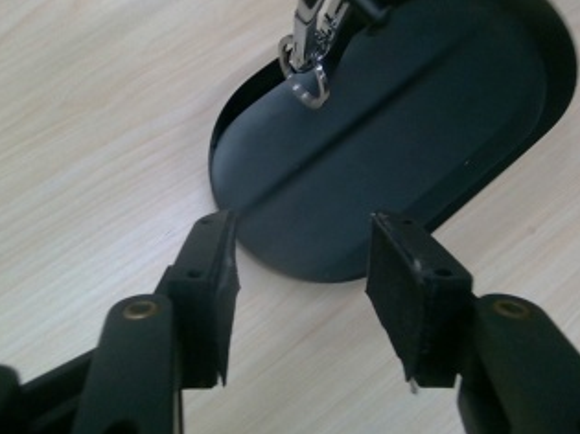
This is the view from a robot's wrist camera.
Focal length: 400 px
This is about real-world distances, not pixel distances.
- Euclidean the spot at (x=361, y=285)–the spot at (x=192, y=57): 8.1 in
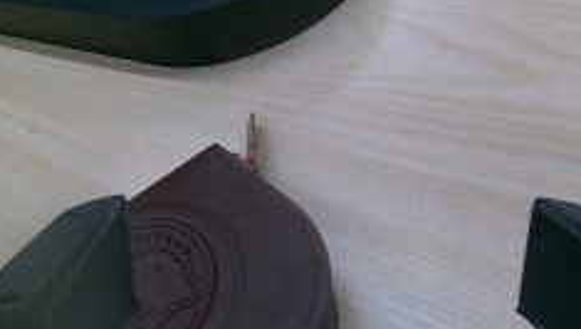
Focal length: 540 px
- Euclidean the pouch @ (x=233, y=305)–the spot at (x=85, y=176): 4.6 in
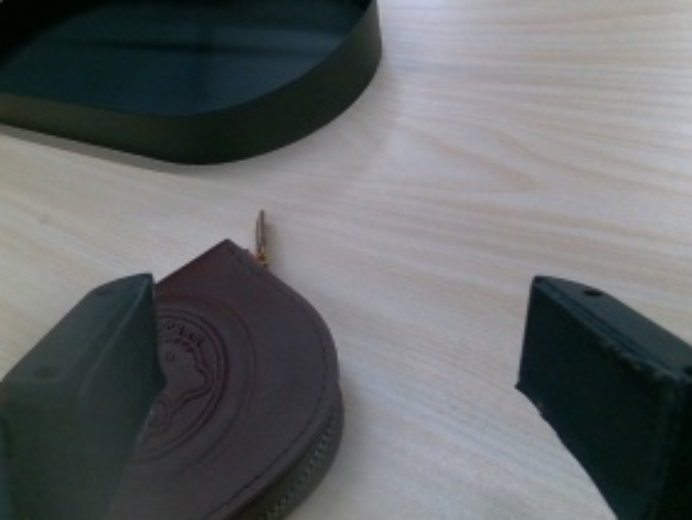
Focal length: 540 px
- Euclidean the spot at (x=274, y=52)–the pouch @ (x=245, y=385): 8.5 in
